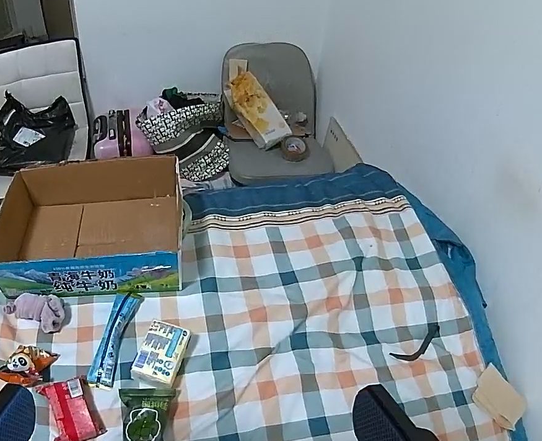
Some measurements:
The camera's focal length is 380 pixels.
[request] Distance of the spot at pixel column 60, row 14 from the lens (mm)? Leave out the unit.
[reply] 3178
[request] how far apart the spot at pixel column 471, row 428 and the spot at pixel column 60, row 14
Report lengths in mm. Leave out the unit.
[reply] 4445
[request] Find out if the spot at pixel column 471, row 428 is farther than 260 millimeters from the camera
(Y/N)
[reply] Y
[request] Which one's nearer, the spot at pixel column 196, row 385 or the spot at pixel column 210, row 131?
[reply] spot at pixel column 196, row 385
